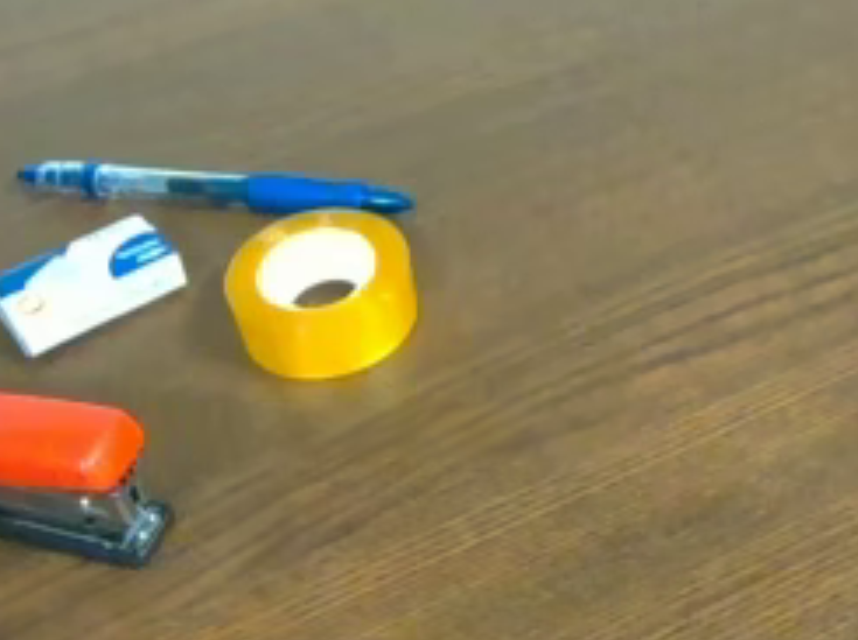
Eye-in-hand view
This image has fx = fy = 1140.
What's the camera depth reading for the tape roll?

It's 12.9 inches away.

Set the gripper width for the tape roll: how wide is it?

Somewhere near 2.0 inches.

